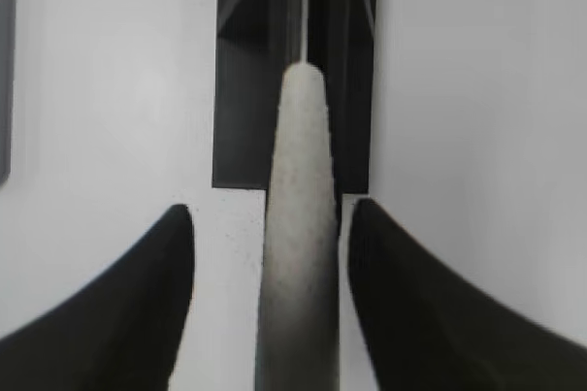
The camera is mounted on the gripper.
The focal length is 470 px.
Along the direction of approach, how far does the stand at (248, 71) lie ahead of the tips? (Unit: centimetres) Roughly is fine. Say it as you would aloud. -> twelve centimetres
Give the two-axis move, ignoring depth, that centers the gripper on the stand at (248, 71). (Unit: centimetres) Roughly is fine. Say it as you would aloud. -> left by one centimetre; up by one centimetre
